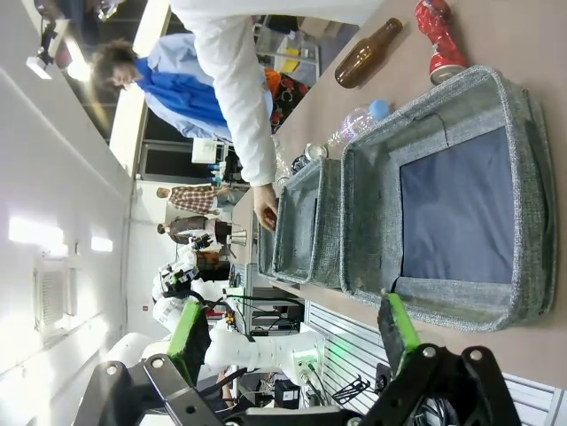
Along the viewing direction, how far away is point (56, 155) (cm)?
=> 253.1 centimetres, roughly.
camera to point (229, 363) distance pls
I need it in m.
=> Depth: 0.926 metres.
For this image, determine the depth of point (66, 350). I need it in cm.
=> The depth is 261.2 centimetres.
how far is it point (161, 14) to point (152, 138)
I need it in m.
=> Somewhere around 2.526 metres.
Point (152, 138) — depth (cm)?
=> 549.2 centimetres or so.
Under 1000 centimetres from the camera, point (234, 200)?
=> yes
